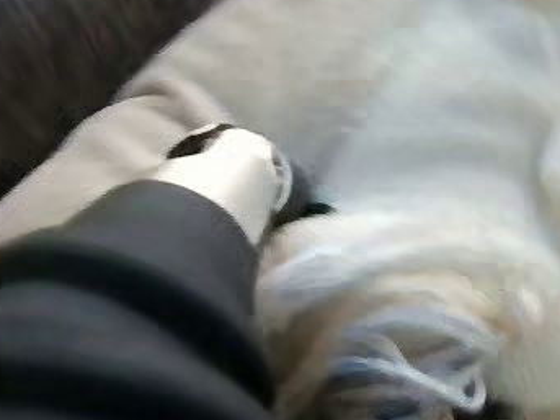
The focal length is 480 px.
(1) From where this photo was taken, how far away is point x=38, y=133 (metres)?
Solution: 0.137
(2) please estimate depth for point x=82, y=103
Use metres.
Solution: 0.144
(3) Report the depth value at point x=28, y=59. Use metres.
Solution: 0.137
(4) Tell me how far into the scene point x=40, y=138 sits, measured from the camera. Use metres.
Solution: 0.137
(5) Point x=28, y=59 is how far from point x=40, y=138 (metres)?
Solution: 0.020
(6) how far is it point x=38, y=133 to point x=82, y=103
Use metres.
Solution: 0.015
